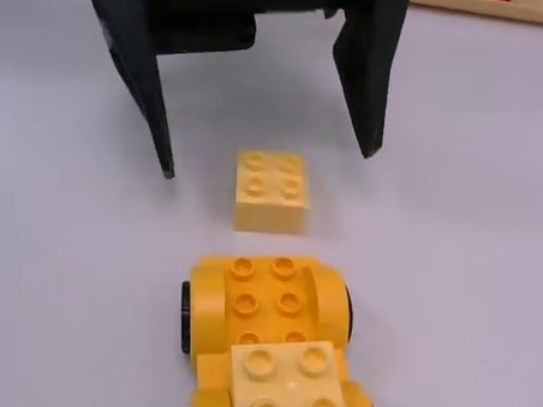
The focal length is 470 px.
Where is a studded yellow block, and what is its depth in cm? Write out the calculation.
Location: (273, 181)
Opposite edges: (270, 232), (275, 153)
Span in the image = sqrt((275 - 270)**2 + (232 - 153)**2) = 79 px
Actual span ~ 3.9 cm
Distance from the camera = focal length * actual span / span in the image = 470 * 3.9 / 79 = 23.2 cm
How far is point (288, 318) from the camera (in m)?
0.173
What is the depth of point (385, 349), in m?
0.195
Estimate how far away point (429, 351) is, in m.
0.198
